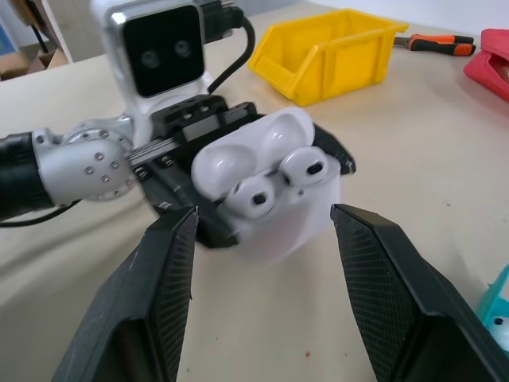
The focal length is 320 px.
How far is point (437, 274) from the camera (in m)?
0.064
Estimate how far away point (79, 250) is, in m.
0.279
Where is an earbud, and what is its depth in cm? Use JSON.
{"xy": [305, 167], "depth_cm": 13.5}
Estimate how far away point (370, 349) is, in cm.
7.6
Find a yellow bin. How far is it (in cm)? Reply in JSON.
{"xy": [315, 59], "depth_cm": 39.1}
